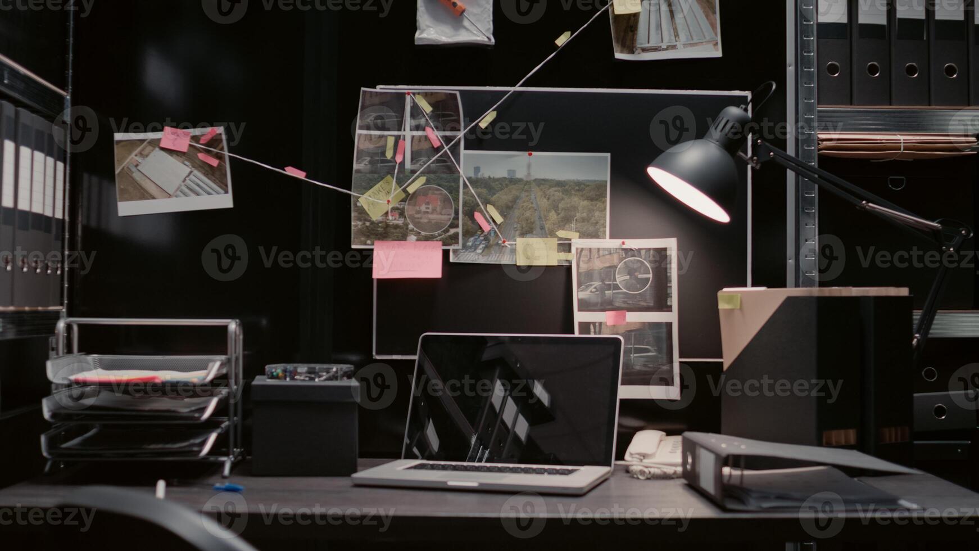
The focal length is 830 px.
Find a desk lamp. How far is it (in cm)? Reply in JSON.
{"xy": [720, 181], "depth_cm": 131.4}
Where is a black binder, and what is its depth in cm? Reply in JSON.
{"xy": [23, 208], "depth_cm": 137.0}
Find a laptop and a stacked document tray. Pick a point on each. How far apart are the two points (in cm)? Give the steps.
Laptop: pixel (508, 414), depth ≈ 142.3 cm
Stacked document tray: pixel (143, 400), depth ≈ 138.8 cm
Offset in the image plane ≈ 61.1 cm
Depth offset = 142.3 - 138.8 = 3.5 cm
Distance = sqrt(offset in the image plane^2 + depth offset^2) = sqrt(61.1^2 + 3.5^2) = 61.2 cm
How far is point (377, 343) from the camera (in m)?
1.54
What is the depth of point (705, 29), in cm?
155.2
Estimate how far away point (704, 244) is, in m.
1.55
